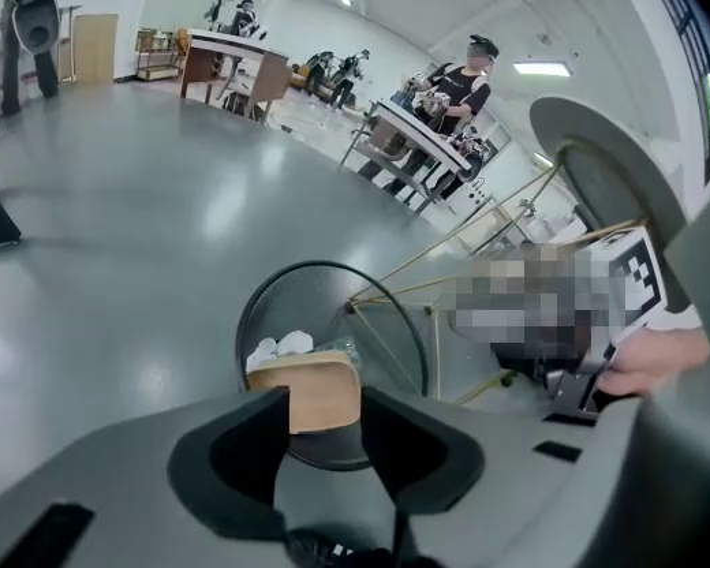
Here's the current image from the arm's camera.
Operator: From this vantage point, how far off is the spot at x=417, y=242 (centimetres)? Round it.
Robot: 116 centimetres
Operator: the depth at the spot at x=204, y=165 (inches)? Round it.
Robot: 24 inches
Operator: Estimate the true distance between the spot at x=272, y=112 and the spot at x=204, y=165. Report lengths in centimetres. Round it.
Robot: 250 centimetres
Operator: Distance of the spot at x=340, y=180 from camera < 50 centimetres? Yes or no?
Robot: No
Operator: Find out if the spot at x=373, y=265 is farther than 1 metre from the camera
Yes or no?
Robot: No
